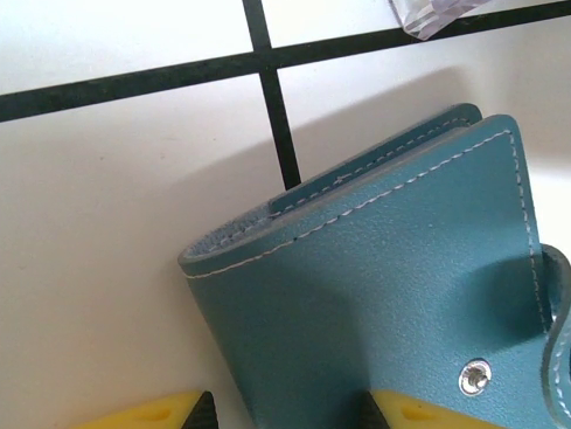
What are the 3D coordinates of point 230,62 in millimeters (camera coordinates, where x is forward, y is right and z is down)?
(88, -10, -28)

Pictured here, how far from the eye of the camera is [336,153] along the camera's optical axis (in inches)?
3.95

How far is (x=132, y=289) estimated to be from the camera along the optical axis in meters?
0.083

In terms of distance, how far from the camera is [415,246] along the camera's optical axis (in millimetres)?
90

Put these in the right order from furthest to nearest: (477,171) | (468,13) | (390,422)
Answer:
(468,13) → (477,171) → (390,422)

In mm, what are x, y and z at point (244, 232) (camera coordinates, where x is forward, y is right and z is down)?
(87, -8, 3)

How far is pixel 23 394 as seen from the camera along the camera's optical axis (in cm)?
7.6

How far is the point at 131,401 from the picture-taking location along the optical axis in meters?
0.084

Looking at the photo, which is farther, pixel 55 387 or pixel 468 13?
pixel 468 13

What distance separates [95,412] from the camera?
0.082 metres

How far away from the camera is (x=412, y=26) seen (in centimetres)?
10.5

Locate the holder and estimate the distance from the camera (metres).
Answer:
[398, 286], 0.089 metres

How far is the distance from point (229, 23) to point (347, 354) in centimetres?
6.6

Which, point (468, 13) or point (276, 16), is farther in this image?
point (468, 13)

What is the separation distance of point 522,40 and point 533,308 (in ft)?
0.227

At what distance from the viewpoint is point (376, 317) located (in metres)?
0.088

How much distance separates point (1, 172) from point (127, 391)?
0.044 metres
